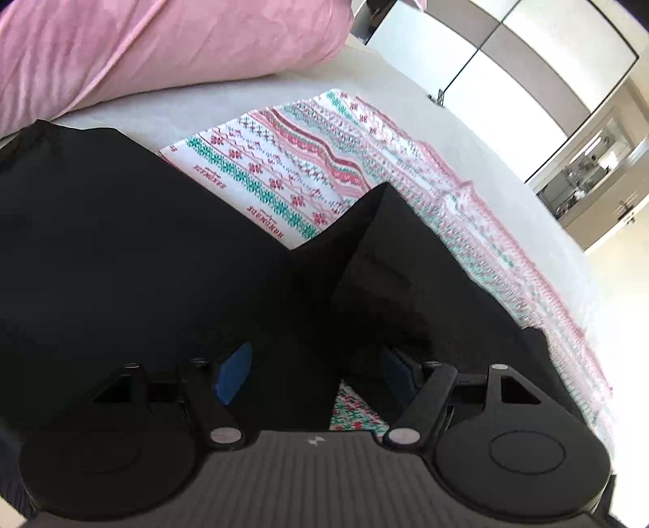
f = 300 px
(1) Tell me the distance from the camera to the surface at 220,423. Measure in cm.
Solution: 6.4 centimeters
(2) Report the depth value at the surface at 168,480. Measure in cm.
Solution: 4.3 centimeters
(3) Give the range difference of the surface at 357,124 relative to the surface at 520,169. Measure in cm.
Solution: -118.1 centimeters
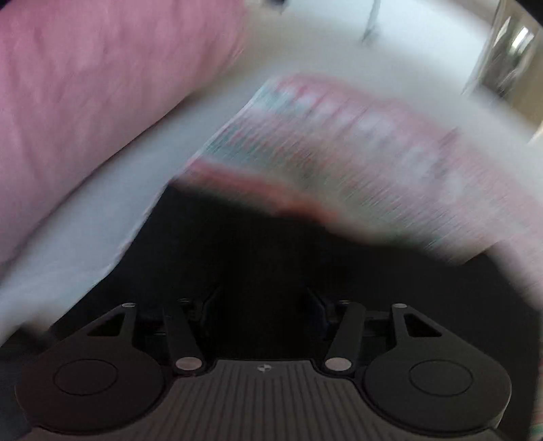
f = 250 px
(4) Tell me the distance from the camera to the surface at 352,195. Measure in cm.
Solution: 22.0 centimeters
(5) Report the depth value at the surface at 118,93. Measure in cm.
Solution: 14.7 centimeters
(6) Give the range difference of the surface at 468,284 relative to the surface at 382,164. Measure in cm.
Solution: -7.4 centimeters
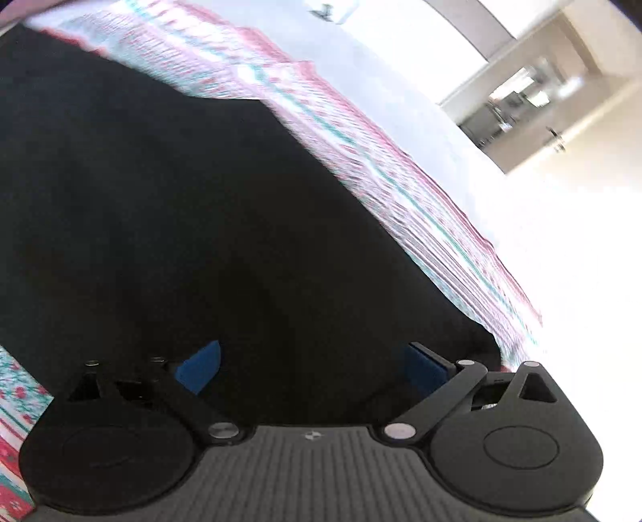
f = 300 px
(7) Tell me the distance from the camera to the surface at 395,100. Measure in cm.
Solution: 67.7 centimeters
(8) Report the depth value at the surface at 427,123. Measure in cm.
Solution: 75.1 centimeters
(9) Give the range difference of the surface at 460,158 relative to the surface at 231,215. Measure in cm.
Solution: 57.8 centimeters
